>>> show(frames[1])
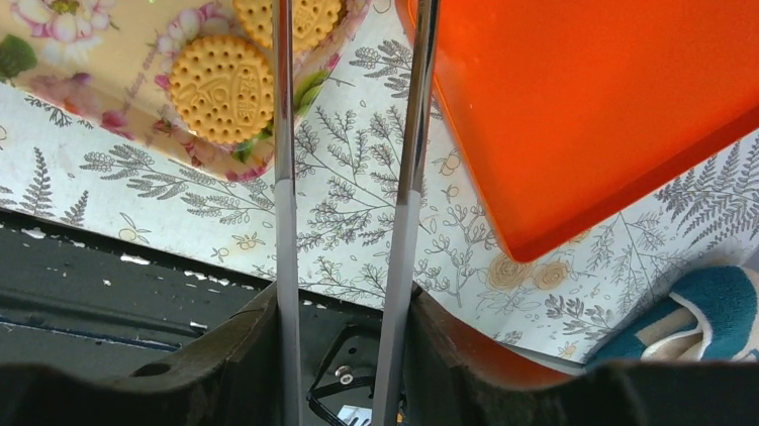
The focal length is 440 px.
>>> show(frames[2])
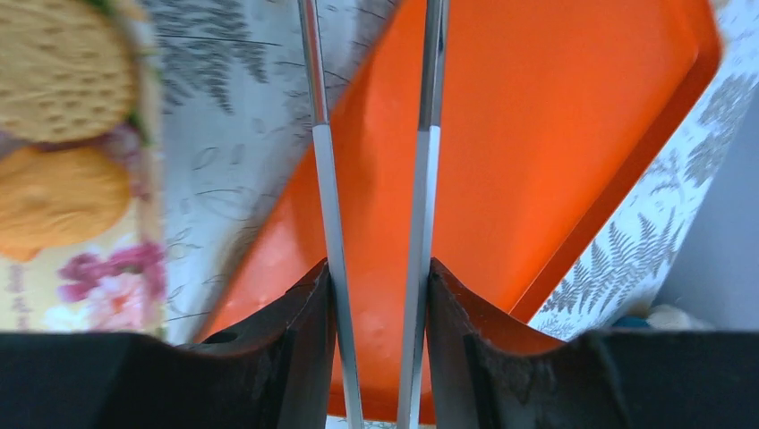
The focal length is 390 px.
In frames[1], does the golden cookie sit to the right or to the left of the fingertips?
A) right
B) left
B) left
